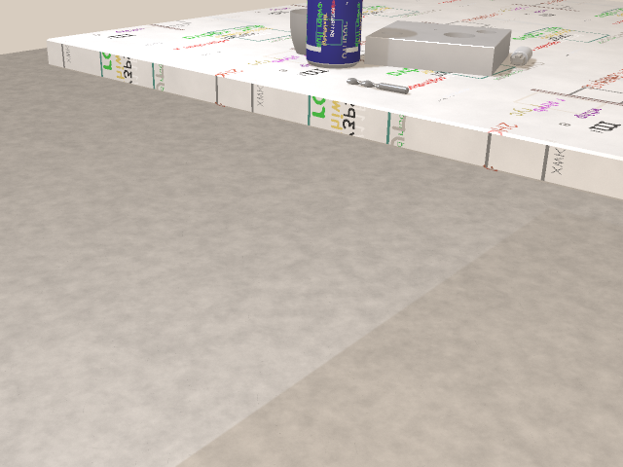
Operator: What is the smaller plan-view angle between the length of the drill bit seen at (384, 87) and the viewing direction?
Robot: Roughly 55 deg
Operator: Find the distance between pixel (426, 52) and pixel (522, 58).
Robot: Roughly 0.098 m
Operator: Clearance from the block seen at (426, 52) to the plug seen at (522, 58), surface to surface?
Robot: Roughly 0.008 m
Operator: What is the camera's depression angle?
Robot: Roughly 23 deg
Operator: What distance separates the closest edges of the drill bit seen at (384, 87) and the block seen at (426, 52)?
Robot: Roughly 0.088 m
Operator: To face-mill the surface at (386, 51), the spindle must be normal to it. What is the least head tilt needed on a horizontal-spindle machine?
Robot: Roughly 0 deg
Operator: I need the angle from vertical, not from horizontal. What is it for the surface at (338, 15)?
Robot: Roughly 0 deg
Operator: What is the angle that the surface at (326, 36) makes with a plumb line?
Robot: Roughly 0 deg
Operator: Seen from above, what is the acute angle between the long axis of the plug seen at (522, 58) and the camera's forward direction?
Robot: Roughly 21 deg
